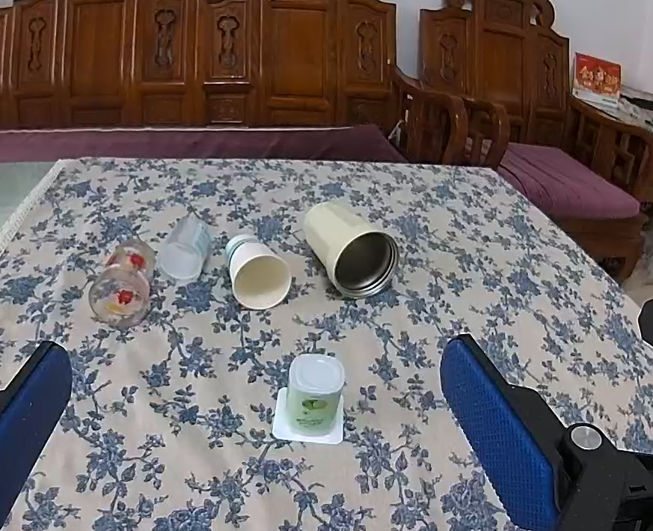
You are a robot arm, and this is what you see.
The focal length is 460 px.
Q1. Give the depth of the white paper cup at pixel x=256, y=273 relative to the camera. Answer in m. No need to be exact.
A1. 0.52 m

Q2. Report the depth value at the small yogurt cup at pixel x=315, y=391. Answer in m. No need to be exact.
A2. 0.37 m

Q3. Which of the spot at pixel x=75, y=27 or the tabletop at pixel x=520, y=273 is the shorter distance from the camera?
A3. the tabletop at pixel x=520, y=273

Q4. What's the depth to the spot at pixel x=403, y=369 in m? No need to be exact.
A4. 0.48 m

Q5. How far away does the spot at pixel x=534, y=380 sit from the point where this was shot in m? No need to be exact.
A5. 0.48 m

